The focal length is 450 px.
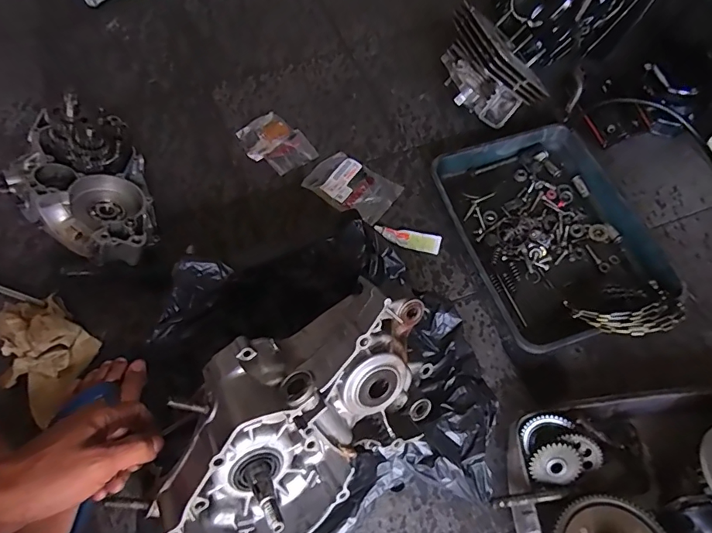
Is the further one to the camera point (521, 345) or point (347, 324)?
point (521, 345)

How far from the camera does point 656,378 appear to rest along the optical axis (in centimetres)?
62.2

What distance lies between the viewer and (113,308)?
27.10 inches

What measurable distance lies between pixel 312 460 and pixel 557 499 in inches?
11.90

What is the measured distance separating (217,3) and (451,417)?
1.000m

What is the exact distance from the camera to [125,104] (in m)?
0.854

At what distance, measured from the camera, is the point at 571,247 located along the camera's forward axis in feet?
2.290

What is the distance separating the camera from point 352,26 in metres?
0.951

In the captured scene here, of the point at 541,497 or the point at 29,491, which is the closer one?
the point at 29,491

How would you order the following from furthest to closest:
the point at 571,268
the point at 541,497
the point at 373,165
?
the point at 373,165
the point at 571,268
the point at 541,497

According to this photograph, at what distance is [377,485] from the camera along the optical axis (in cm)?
44.6

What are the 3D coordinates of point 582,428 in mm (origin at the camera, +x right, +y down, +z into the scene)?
(277, 198, 542)

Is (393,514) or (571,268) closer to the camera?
(393,514)

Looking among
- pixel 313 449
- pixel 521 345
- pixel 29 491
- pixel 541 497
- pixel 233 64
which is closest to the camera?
pixel 29 491

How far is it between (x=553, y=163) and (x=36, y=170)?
0.815 meters

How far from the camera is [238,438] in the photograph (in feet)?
1.242

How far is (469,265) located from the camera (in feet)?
2.294

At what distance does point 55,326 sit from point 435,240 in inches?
22.15

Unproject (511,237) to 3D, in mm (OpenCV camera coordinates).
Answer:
(247, -47, 703)

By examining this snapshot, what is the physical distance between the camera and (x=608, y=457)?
556 millimetres

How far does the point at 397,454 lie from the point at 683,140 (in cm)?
77.8

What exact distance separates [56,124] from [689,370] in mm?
975

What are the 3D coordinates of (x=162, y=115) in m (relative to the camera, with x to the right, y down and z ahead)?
(-0.360, -0.281, 0.836)
